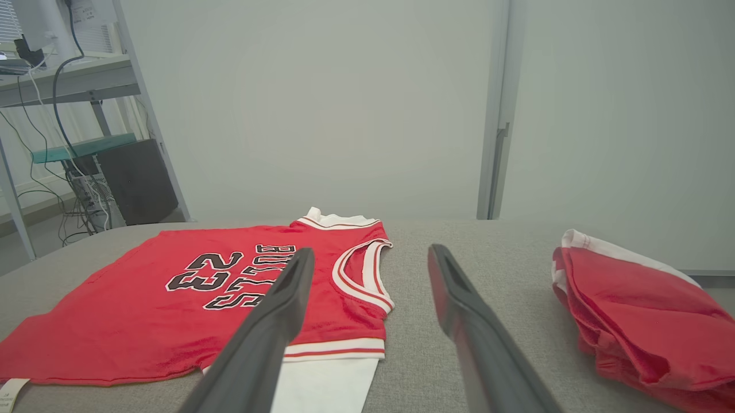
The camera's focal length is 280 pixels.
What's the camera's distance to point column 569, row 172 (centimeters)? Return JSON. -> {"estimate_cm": 72.7}
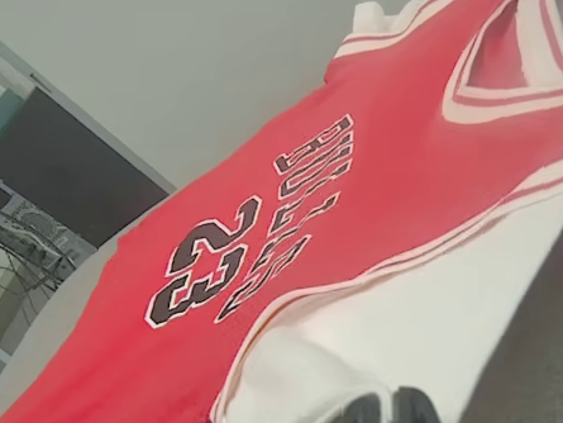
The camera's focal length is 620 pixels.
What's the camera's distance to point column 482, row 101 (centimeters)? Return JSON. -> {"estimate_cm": 27.2}
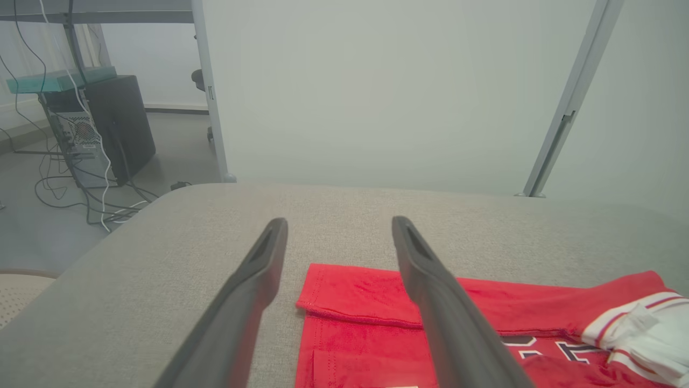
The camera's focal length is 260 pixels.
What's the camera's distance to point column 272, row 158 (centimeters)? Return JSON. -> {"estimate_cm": 82.1}
